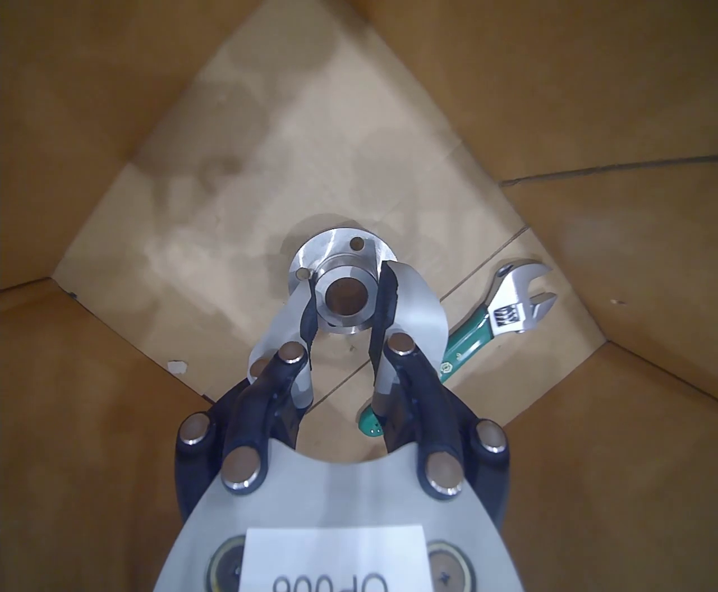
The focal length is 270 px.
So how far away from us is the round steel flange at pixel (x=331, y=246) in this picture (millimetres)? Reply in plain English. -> The round steel flange at pixel (x=331, y=246) appears at a camera distance of 148 millimetres.
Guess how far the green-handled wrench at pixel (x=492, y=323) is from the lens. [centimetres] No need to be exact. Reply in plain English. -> Measured from the camera, the green-handled wrench at pixel (x=492, y=323) is 16 centimetres away.
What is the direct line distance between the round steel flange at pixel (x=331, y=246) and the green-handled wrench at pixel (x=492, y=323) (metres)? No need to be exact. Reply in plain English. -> The distance of the round steel flange at pixel (x=331, y=246) from the green-handled wrench at pixel (x=492, y=323) is about 0.11 metres.
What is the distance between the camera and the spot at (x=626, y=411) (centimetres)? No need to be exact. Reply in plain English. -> From where the picture was taken, the spot at (x=626, y=411) is about 14 centimetres away.
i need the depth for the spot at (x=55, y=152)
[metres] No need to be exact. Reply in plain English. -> The range from the camera to the spot at (x=55, y=152) is 0.10 metres.
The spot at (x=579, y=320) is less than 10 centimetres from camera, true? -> no
